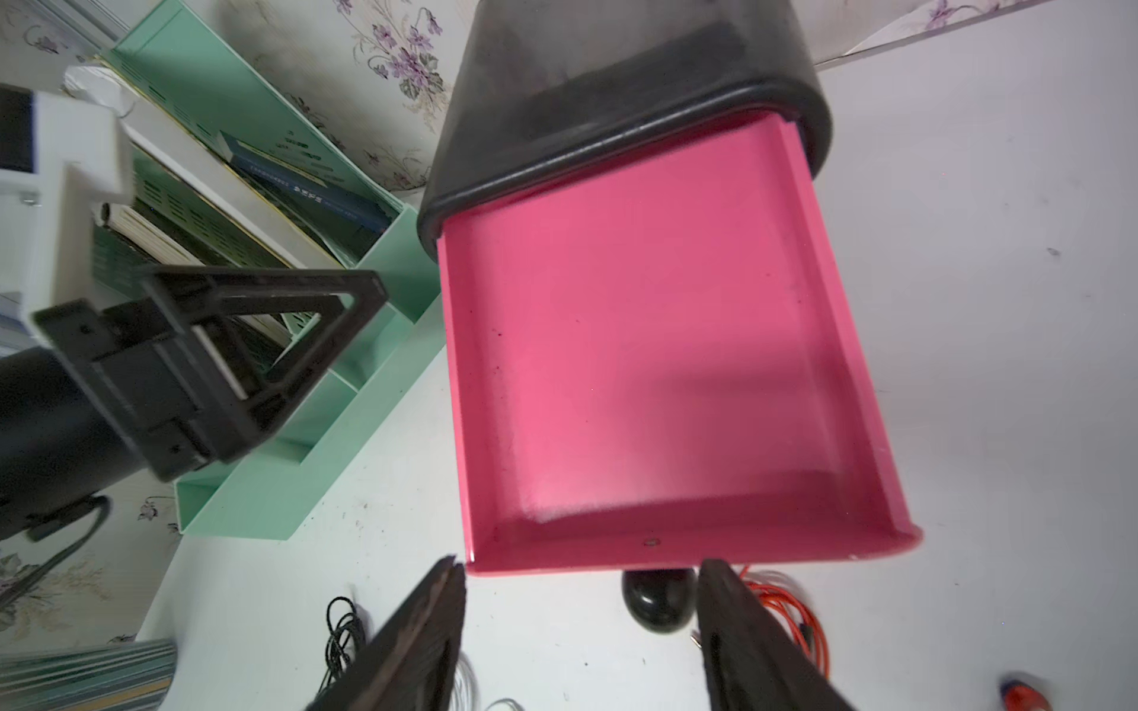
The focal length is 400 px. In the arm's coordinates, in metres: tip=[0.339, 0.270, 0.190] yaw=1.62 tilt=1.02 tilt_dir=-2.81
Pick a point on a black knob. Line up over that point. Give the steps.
Black knob: at (655, 606)
Spot straight below the gripper: (650, 582)
Error right in the picture ≈ 0.001 m
Error up in the picture ≈ -0.007 m
Picture right, in the arm's axes = (cos(yaw), sin(yaw)) = (cos(1.62), sin(1.62)) = (-0.049, 0.999)
Picture up, in the arm's axes = (-sin(yaw), cos(yaw)) = (-0.999, -0.049)
Move = error right × picture right + error up × picture up = 0.001 × (-0.049, 0.999) + (-0.007) × (-0.999, -0.049) = (0.007, 0.001) m
Goal = tip + move = (0.339, 0.270) + (0.007, 0.001) = (0.346, 0.271) m
Length of the move = √(0.007² + 0.001²) = 0.007 m
Lined up before moving (within 0.02 m)? 0.007 < 0.02, so yes
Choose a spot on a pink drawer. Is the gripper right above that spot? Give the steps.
Pink drawer: at (646, 344)
Spot straight below the gripper: (650, 582)
Error right in the picture ≈ 0.008 m
Error up in the picture ≈ 0.095 m
Picture right, in the arm's axes = (cos(yaw), sin(yaw)) = (cos(1.62), sin(1.62)) = (-0.049, 0.999)
Picture up, in the arm's axes = (-sin(yaw), cos(yaw)) = (-0.999, -0.049)
Move = error right × picture right + error up × picture up = 0.008 × (-0.049, 0.999) + 0.095 × (-0.999, -0.049) = (-0.095, 0.003) m
Goal = tip + move = (0.339, 0.270) + (-0.095, 0.003) = (0.244, 0.273) m
Length of the move = √((-0.095)² + 0.003²) = 0.095 m
Lined up (within 0.02 m)? 0.095 ≥ 0.02, so no
